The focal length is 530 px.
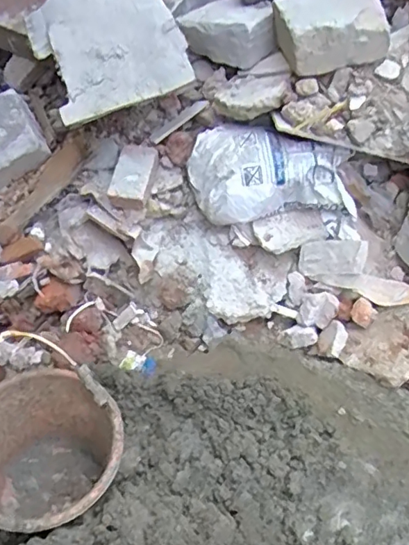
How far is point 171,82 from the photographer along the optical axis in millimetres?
1086

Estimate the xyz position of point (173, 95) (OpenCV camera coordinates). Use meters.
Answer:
(-0.073, -0.420, 1.248)

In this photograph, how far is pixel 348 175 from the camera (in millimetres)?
1119

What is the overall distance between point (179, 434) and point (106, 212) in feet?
1.634

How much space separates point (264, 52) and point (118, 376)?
2.533 ft

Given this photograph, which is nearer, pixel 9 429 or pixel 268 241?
pixel 9 429

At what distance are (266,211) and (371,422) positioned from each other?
1.581 ft

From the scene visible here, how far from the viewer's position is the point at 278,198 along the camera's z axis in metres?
1.117

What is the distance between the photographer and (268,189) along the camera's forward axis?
1098mm

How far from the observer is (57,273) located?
1203 millimetres

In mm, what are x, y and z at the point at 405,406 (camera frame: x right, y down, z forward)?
(393, 261, 1018)

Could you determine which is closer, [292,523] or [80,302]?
[292,523]

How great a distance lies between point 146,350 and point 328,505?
0.484 metres

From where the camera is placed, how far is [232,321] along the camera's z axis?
1.163 m

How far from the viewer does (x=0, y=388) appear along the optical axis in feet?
3.140

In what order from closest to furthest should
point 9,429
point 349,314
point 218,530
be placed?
1. point 218,530
2. point 9,429
3. point 349,314

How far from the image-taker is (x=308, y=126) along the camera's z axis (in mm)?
1019

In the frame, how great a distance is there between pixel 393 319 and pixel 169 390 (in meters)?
0.497

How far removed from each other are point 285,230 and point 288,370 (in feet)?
0.989

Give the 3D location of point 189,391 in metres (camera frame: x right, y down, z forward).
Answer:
(-0.030, 0.248, 1.096)

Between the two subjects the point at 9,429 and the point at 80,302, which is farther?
the point at 80,302

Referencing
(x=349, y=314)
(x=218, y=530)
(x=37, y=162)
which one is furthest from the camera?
(x=37, y=162)

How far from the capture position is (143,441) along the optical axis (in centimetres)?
107.4
